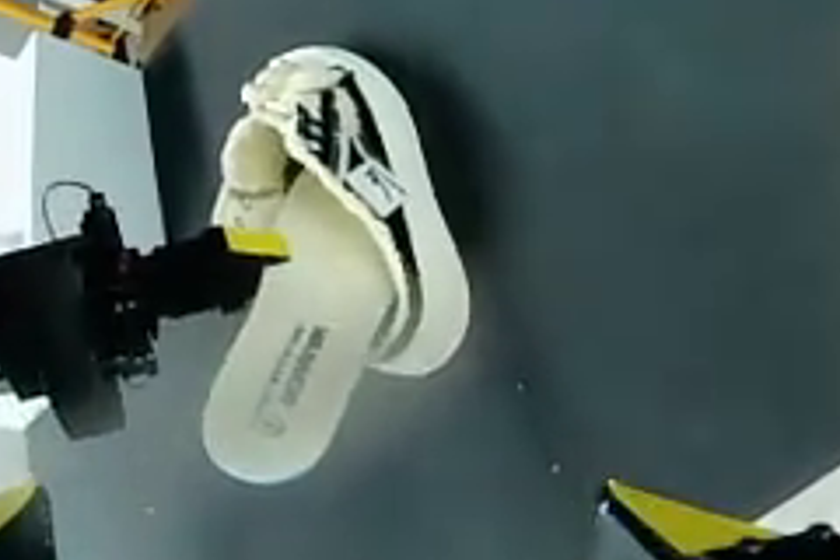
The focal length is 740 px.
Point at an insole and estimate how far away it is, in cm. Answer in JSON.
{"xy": [295, 362], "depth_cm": 38.2}
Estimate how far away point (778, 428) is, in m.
0.278
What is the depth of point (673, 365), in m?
0.324
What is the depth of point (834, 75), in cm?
28.8
